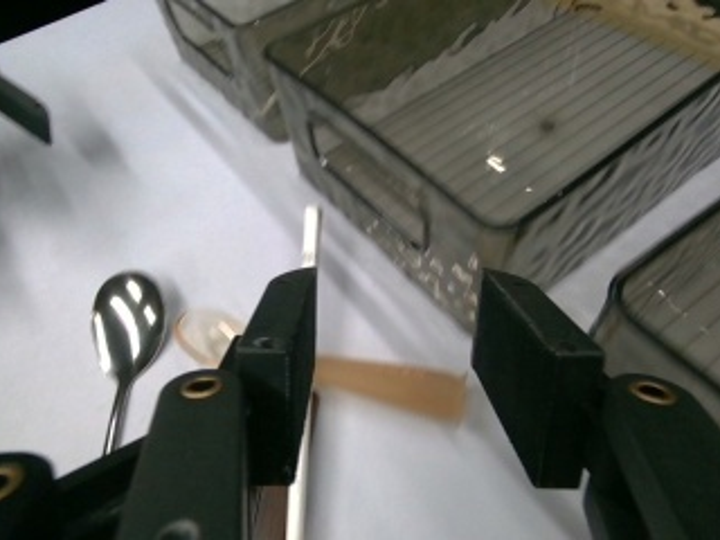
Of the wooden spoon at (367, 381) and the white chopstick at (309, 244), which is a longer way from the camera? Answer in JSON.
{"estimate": "white chopstick"}

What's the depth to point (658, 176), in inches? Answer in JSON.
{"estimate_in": 8.3}

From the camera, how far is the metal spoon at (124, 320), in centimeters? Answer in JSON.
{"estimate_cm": 22.4}

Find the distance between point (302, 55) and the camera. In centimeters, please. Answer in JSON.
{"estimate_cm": 25.0}

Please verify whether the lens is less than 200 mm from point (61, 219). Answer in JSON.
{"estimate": false}

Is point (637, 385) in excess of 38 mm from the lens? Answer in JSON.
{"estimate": true}

